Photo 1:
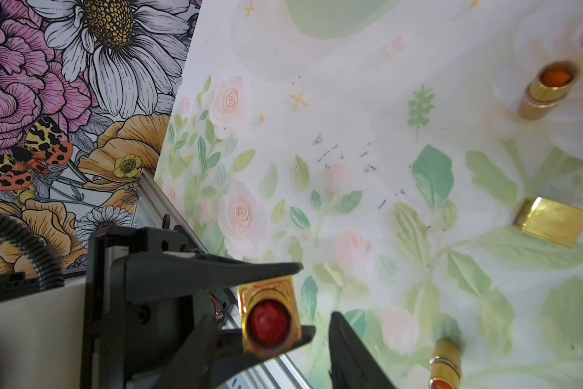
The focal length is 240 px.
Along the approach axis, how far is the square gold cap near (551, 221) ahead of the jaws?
3.2 in
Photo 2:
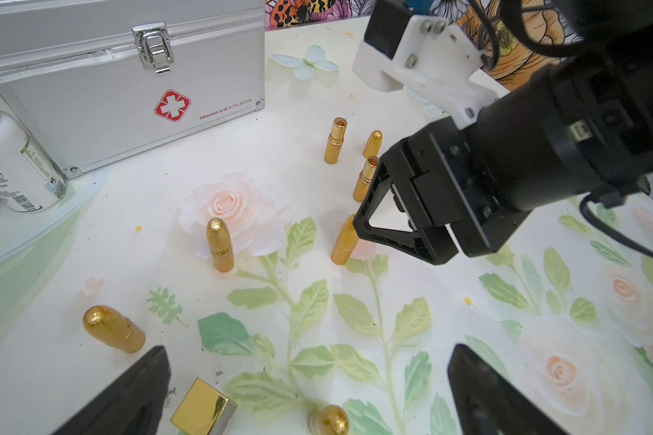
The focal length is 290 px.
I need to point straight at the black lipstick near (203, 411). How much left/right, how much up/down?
Left 2.4 in / down 3.2 in
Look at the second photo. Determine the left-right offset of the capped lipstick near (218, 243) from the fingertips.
Left 3.1 in
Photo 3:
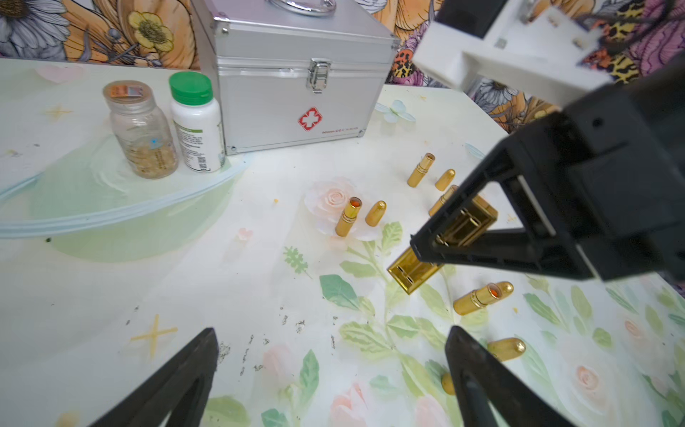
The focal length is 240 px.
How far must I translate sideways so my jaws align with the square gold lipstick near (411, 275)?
Right 2.1 in
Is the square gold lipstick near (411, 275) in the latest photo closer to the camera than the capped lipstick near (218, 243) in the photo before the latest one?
Yes
